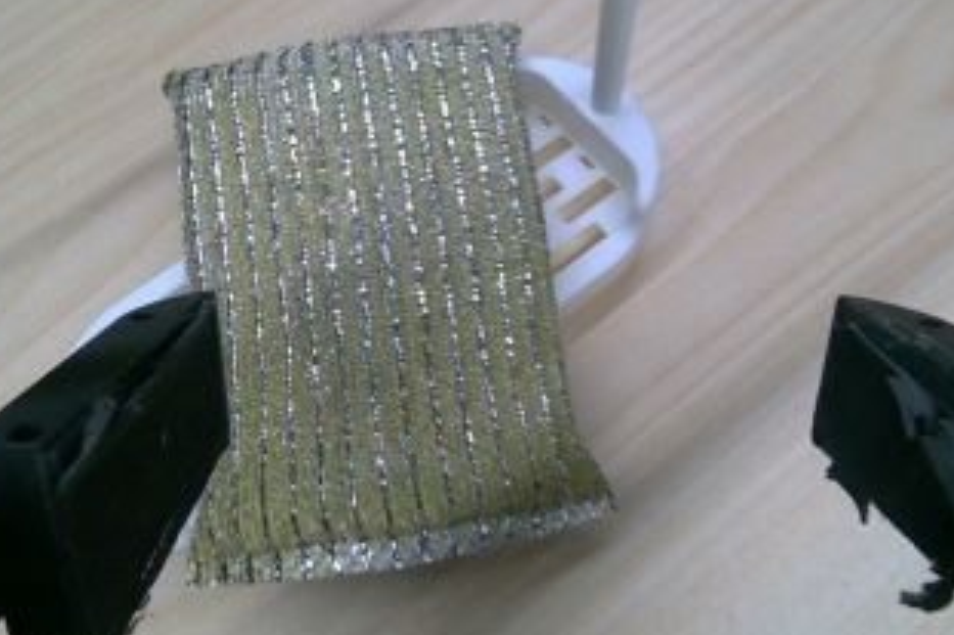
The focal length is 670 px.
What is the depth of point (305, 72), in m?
0.17
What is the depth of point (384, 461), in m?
0.15
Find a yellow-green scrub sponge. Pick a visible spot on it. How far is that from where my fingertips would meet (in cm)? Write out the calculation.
Where the fingertips would meet: pixel (517, 332), depth ≈ 11.4 cm
Yellow-green scrub sponge: pixel (409, 461), depth ≈ 14.7 cm
Forward = object depth − fingertip depth = 14.7 − 11.4 = 3.3 cm
Right of the fingertips ≈ -2.1 cm
Down from the fingertips ≈ 3.1 cm
Total distance = √(forward² + right² + down²) = √(3.3² + (-2.1)² + 3.1²) = 5.0 cm
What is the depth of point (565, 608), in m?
0.16
